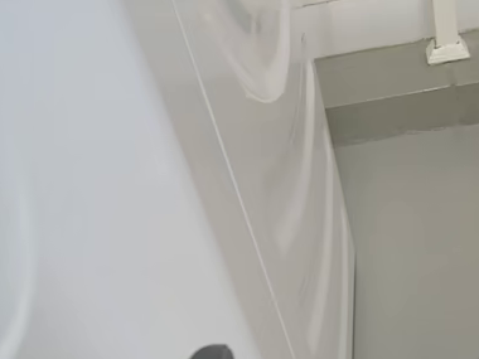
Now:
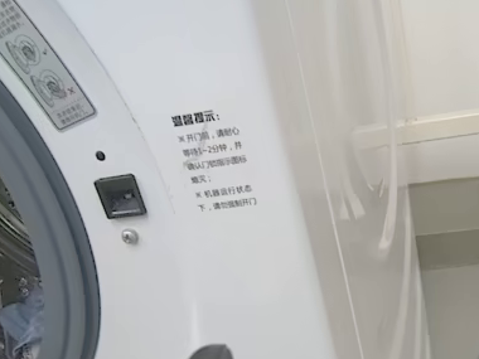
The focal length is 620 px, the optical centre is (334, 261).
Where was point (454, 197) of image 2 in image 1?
[369, 65]
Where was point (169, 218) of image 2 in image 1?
out of view
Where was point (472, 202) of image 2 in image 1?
[388, 69]
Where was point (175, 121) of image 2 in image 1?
out of view
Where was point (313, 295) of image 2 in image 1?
[151, 103]
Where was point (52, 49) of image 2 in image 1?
out of view
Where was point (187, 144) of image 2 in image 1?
out of view
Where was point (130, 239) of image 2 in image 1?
out of view
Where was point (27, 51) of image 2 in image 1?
out of view
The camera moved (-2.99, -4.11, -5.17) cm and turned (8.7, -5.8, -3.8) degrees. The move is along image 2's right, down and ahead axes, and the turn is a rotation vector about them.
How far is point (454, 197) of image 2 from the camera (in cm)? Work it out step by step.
Match in image 1: (369, 65)
Lens distortion: small
Without the rotation = (369, 65) rotated by (-8.7, 5.8, 3.8) degrees = (440, 168)
Disparity in y = 168 − 197 = -29 px
Pixels from centre = 168 − 261 = -93 px
Depth = (focal length × move down − pixels from centre × move ahead) ÷ disparity = (620 × (-4.11) − (-93) × (-5.17)) ÷ (-29) = (-2548.2 − 480.81) ÷ (-29) = -3029.01 ÷ (-29) = 104.4 cm
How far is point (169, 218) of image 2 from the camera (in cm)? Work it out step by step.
Match in image 1: out of view, so can't triangulate
Estimated depth ≈ 29.4 cm
